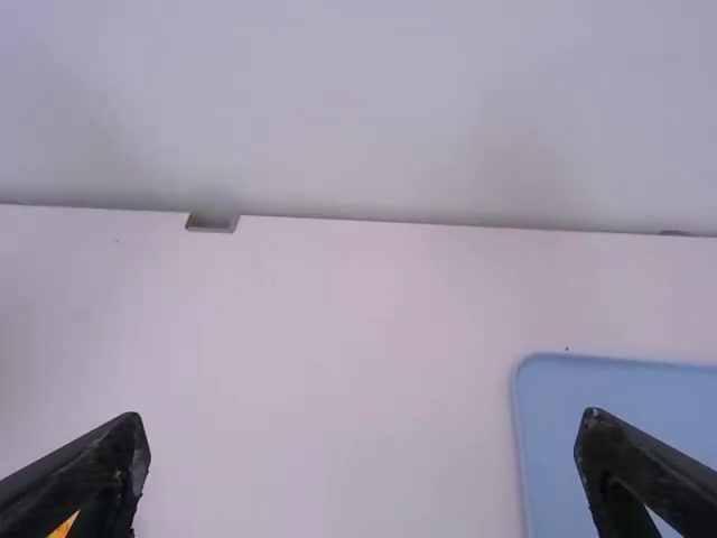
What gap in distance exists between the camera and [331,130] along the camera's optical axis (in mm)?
480

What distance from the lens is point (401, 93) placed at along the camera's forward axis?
17.24 inches

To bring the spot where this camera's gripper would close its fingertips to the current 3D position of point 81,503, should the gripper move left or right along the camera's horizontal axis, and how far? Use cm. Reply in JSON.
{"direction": "left", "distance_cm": 4.8}

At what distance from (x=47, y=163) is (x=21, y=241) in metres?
0.104

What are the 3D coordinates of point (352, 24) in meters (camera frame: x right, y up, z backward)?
(-0.007, 0.222, -0.388)

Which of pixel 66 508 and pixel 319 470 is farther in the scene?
pixel 319 470

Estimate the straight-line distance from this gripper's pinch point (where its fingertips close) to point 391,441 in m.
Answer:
0.321

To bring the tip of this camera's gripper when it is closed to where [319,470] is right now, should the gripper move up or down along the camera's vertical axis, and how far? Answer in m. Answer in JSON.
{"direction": "down", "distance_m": 0.135}

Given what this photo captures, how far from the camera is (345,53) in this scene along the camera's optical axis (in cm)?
41.0

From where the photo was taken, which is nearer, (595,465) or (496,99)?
(595,465)

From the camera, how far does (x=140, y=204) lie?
1.966 feet

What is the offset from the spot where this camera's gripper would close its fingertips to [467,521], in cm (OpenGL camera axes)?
(8.7, -16.6, -25.9)

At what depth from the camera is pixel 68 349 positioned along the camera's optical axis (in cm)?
45.0

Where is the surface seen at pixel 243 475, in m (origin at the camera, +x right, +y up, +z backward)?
(-0.100, -0.174, -0.376)

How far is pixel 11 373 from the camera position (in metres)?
0.434

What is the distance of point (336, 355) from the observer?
0.443m

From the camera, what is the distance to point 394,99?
44.3 centimetres

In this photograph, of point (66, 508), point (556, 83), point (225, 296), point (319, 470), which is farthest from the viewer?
point (225, 296)

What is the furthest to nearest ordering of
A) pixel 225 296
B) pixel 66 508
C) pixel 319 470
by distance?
1. pixel 225 296
2. pixel 319 470
3. pixel 66 508

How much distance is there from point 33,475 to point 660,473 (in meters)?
0.097

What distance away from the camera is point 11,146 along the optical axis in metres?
0.537

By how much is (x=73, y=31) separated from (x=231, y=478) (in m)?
0.441

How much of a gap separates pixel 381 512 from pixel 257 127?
40.2 centimetres

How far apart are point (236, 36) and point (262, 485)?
0.404 metres

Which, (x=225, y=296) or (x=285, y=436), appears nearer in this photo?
(x=285, y=436)

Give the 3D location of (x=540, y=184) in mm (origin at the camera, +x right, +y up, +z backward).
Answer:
(211, 105, -512)

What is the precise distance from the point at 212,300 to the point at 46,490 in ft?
1.423
